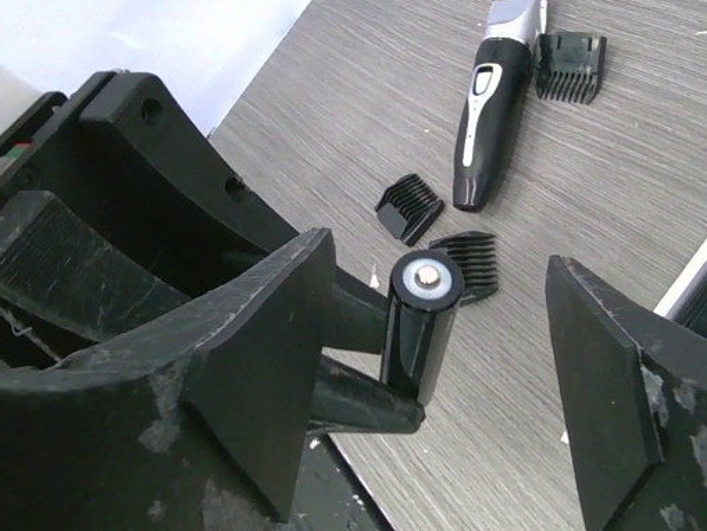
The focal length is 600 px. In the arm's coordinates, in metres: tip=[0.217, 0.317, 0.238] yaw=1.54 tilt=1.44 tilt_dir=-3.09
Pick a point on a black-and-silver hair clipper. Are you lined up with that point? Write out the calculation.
Black-and-silver hair clipper: at (491, 114)
Going straight down, the gripper lands at: (448, 280)
Error right in the picture ≈ -0.070 m (as if seen from straight overhead; perspective puts the point's pixel right of the landing spot)
Error up in the picture ≈ 0.200 m
Picture right, in the arm's axes = (cos(yaw), sin(yaw)) = (cos(1.54), sin(1.54)) = (0.031, 1.000)
Picture up, in the arm's axes = (-sin(yaw), cos(yaw)) = (-1.000, 0.031)
Move = error right × picture right + error up × picture up = -0.070 × (0.031, 1.000) + 0.200 × (-1.000, 0.031) = (-0.202, -0.064) m
Goal = tip + move = (0.217, 0.317) + (-0.202, -0.064) = (0.015, 0.253) m
Distance to move = √((-0.202)² + (-0.064)²) = 0.212 m
Lined up (within 0.02 m)? 0.212 ≥ 0.02, so no
